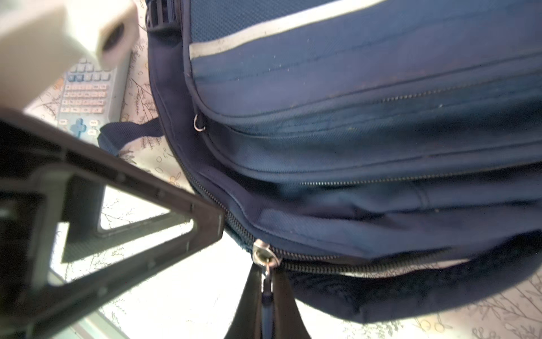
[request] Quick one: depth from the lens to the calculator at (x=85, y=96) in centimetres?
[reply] Roughly 22.8 cm.
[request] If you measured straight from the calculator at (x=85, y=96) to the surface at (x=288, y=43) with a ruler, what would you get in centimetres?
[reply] Roughly 26.8 cm.
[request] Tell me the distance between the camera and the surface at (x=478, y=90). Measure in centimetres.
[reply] Roughly 7.0 cm.
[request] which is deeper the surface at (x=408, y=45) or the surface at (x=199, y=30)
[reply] The surface at (x=199, y=30).
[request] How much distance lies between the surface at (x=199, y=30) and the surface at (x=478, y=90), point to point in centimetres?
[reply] Roughly 13.0 cm.
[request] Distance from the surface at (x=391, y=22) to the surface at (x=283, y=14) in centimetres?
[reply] Roughly 4.6 cm.
